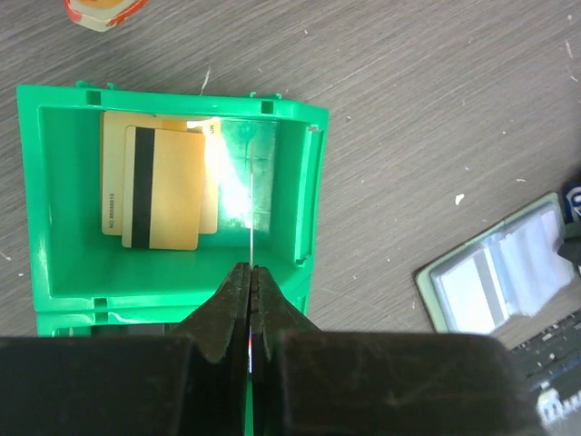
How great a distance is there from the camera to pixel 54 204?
0.205 metres

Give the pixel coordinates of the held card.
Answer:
(251, 209)

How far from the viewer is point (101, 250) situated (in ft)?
0.859

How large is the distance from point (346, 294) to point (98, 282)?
0.212 metres

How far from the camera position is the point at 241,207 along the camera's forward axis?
0.301 m

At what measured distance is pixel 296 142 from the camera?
269 mm

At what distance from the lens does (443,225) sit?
365 millimetres

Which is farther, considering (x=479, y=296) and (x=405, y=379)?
(x=479, y=296)

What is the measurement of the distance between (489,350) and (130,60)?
0.915 ft

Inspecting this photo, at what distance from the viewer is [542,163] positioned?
37.9 centimetres

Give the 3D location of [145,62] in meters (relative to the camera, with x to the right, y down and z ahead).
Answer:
(-0.098, -0.106, 0.258)

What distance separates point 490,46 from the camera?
1.088 ft

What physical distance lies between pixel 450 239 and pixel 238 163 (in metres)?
0.211

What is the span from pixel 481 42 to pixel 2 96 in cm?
35.7

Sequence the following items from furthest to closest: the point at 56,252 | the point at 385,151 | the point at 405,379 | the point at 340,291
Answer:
the point at 340,291 > the point at 385,151 > the point at 56,252 > the point at 405,379

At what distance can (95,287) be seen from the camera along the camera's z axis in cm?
21.6

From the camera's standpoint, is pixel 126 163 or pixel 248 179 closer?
pixel 126 163

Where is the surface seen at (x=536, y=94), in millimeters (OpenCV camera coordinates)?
(211, -106, 357)
